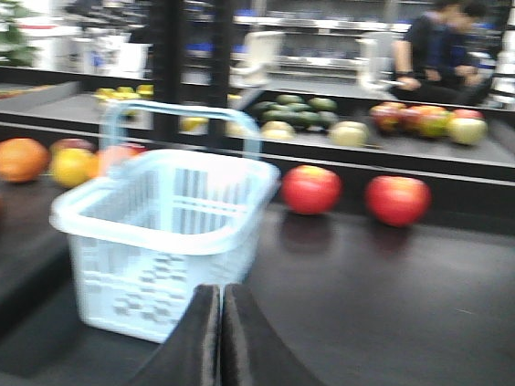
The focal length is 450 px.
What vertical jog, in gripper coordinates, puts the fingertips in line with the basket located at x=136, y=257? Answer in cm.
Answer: down by 14.4
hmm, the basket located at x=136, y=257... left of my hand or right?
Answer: left
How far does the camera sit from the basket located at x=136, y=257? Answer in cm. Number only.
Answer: 45.9
